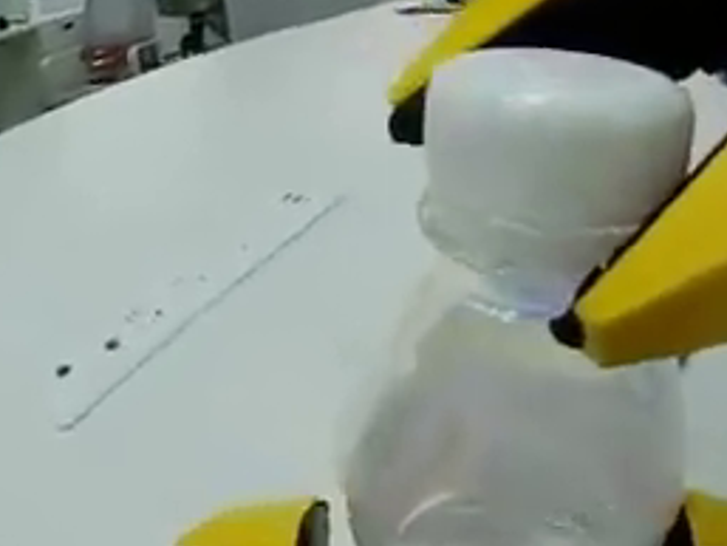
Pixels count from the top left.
Prompt: Which is more close to camera, the bottle @ (x=513, y=502) or pixel (x=148, y=29)?
Response: the bottle @ (x=513, y=502)

Prompt: Along the viewing direction, how far away is the white cap @ (x=558, y=148), in cm? No need to be exact.
Response: 6 cm

Prompt: Camera-to-pixel (x=60, y=52) range, in cm? No need to be exact.
Response: 261 cm

Prompt: What's farther from the viewpoint: pixel (x=386, y=196) or pixel (x=420, y=97)?
Response: pixel (x=386, y=196)

Prompt: Tell me how far it is between pixel (x=420, y=97) and the white cap @ (x=558, y=148). Measure in cm. No need to be exact.
Response: 3 cm

Prompt: Find the distance between pixel (x=199, y=343) and the camera. Measure in cm. No need to be exact.
Response: 32 cm

Prompt: For this image, determine the depth of pixel (x=128, y=326). Measure in cm. No need to be exact.
Response: 33 cm

